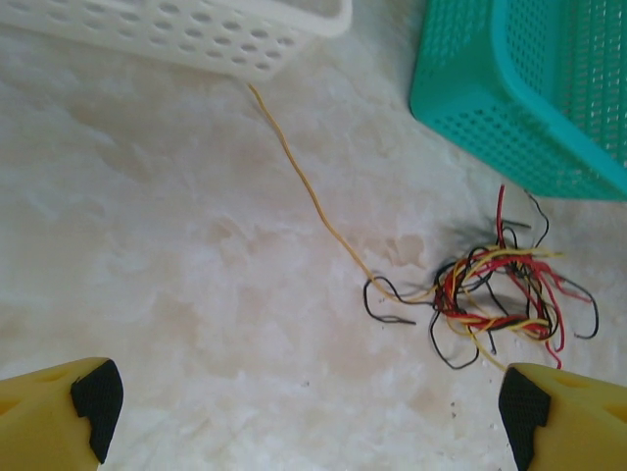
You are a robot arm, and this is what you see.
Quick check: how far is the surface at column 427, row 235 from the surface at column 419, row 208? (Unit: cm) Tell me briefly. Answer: 2.3 centimetres or so.
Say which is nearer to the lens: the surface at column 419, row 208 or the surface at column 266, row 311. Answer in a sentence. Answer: The surface at column 266, row 311 is closer to the camera.
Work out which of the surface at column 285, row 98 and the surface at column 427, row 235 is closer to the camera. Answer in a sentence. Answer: It's the surface at column 285, row 98.
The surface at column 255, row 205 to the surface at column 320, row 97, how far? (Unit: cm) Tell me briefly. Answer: Just about 9.8 centimetres.
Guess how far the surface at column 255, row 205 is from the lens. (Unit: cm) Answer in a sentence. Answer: It's 24.3 centimetres away.
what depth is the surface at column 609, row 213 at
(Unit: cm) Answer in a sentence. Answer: Its depth is about 48.0 centimetres.
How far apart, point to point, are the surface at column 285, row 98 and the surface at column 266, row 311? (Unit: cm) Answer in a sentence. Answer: They're about 14.3 centimetres apart.
